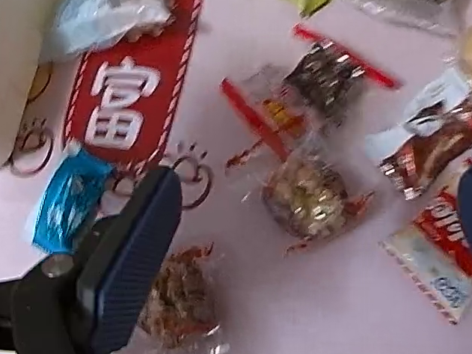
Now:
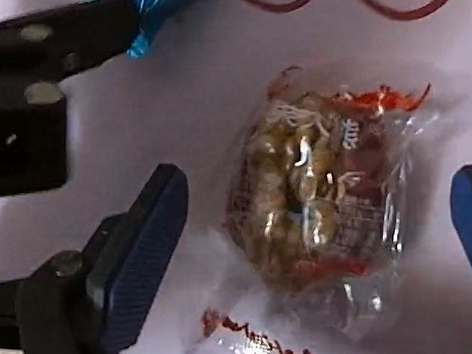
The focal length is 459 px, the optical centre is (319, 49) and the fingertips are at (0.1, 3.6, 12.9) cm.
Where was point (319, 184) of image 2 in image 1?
[176, 293]
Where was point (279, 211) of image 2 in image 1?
[162, 306]
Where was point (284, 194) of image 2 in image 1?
[162, 300]
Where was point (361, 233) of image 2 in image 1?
[201, 309]
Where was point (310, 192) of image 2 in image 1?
[174, 296]
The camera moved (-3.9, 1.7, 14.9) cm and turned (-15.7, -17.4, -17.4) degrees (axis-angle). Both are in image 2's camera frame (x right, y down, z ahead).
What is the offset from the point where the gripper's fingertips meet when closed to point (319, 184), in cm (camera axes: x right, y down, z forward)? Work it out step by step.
In image 1: (176, 293)
Lens distortion: too large to triangulate
Estimated depth ≈ 11.0 cm
Right of the camera = (x − centre x) × depth ÷ focal length = (319 − 319) × 11.0 ÷ 459 = 0.0 cm
Down from the camera = (y − centre y) × depth ÷ focal length = (184 − 49) × 11.0 ÷ 459 = 3.2 cm
From the fingertips = (right, down, depth) − fingertips = (0.0, 3.2, 11.0) − (0.1, 3.6, 12.9) = (-0.1, -0.4, -1.9) cm
Between the fingers? yes
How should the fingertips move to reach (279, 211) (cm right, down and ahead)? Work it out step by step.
In image 1: (162, 306)
Lens distortion: too large to triangulate
Estimated depth ≈ 11.0 cm
Right of the camera ≈ -1.0 cm
Down from the camera ≈ 4.1 cm
From the fingertips = (right, down, depth) − fingertips = (-1.0, 4.1, 11.0) − (0.1, 3.6, 12.9) = (-1.1, 0.5, -1.9) cm
Between the fingers? yes
